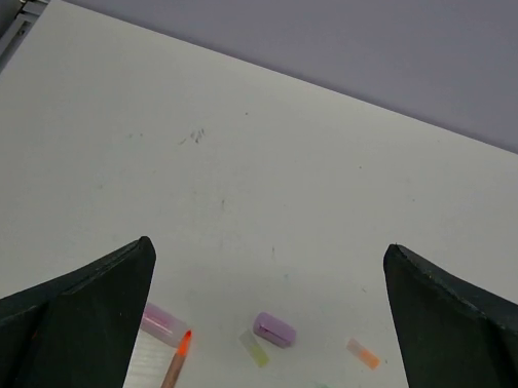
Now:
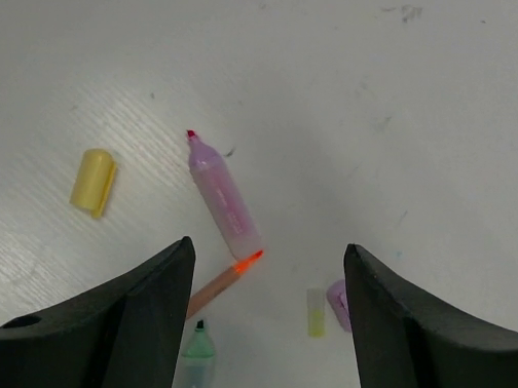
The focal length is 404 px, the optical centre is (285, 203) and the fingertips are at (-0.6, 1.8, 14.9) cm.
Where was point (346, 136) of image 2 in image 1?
[202, 227]
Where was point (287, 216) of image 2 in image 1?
[194, 298]
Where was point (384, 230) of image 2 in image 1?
[266, 267]
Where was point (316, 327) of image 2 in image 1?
[260, 358]
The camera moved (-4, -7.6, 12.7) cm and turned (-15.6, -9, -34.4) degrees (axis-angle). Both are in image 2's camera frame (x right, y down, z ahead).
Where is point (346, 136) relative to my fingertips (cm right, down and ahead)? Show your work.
In image 1: (202, 227)
Lens distortion: small
Without the rotation = (202, 227) rotated by (15.6, 9, 34.4) degrees = (295, 89)
Disparity in x = 295 - 346 = -51 px
Pixels from centre = 295 - 285 = 10 px
Depth = (focal length * move right - pixels from centre * move ahead) / disparity = (404 * (-4) - 10 * 12.7) / (-51) = (-1616 - 127) / (-51) = -1743 / (-51) = 34.2 cm
Right of the camera = (x - centre x) * depth / focal length = (346 - 285) * 34.2 / 404 = 5.2 cm
Down from the camera = (y - centre y) * depth / focal length = (136 - 203) * 34.2 / 404 = -5.7 cm
Offset = (right, down, depth) - fingertips = (5.2, -5.7, 34.2) - (-0.6, 1.8, 14.9) = (5.8, -7.5, 19.3) cm
Between the fingers? no
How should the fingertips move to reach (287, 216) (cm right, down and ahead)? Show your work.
In image 1: (194, 298)
Lens distortion: small
Without the rotation = (194, 298) rotated by (15.6, 9, 34.4) degrees = (252, 144)
Disparity in y = 144 - 216 = -72 px
Pixels from centre = 144 - 203 = -59 px
Depth = (focal length * move down - pixels from centre * move ahead) / disparity = (404 * (-7.6) - (-59) * 12.7) / (-72) = (-3070.4 - (-749.3)) / (-72) = -2321.1 / (-72) = 32.2 cm
Right of the camera = (x - centre x) * depth / focal length = (287 - 285) * 32.2 / 404 = 0.2 cm
Down from the camera = (y - centre y) * depth / focal length = (216 - 203) * 32.2 / 404 = 1.0 cm
Offset = (right, down, depth) - fingertips = (0.2, 1.0, 32.2) - (-0.6, 1.8, 14.9) = (0.8, -0.8, 17.3) cm
Between the fingers? no
